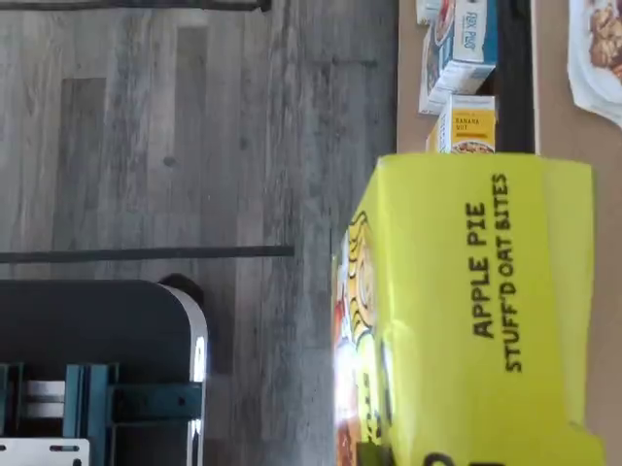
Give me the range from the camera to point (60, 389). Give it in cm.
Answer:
66.5 centimeters.
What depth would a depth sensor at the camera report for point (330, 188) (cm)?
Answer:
104.3 centimeters.
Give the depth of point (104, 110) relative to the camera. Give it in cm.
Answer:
107.5 centimeters.
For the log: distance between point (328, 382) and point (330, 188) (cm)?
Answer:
33.8 centimeters.
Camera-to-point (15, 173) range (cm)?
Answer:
106.1 centimeters.
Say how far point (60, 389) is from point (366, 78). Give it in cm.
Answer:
72.6 centimeters.
